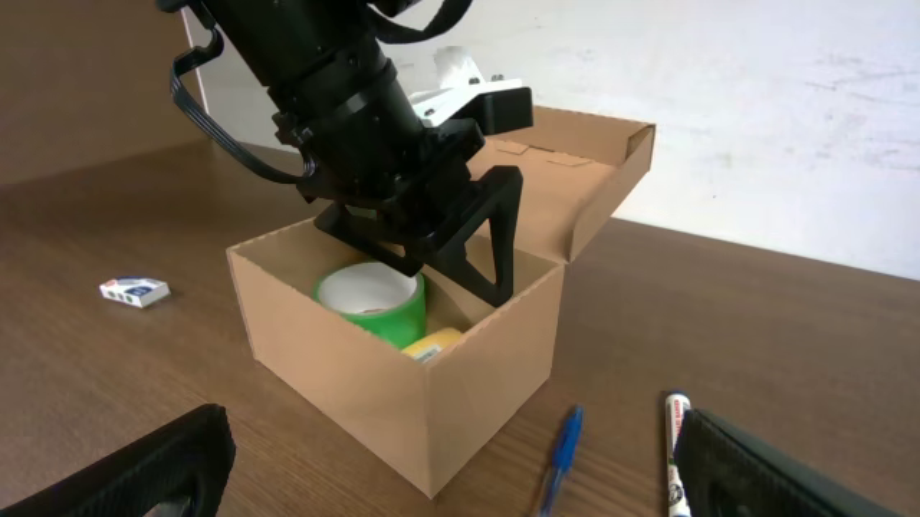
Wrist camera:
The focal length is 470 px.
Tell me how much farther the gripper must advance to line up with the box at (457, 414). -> approx. 12.8 cm
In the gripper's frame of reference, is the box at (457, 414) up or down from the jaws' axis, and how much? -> down by 11.7 cm
